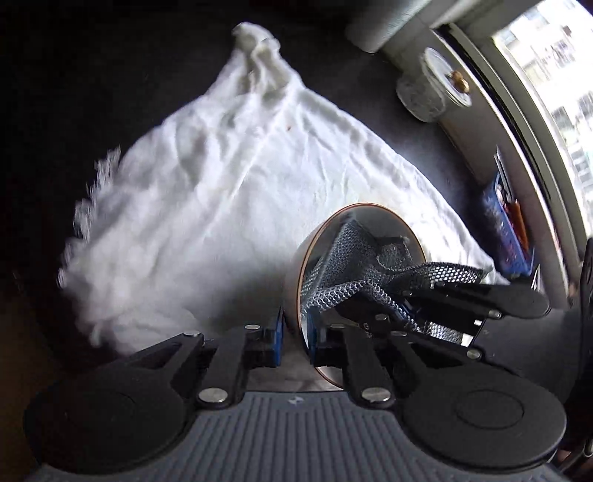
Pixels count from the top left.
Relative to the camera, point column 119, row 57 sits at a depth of 0.180 m.
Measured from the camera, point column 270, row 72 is 0.235 m away.
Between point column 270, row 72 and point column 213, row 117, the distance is 0.086 m.
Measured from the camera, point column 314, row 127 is 0.257 m away.
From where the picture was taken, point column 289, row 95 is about 0.237 m away.
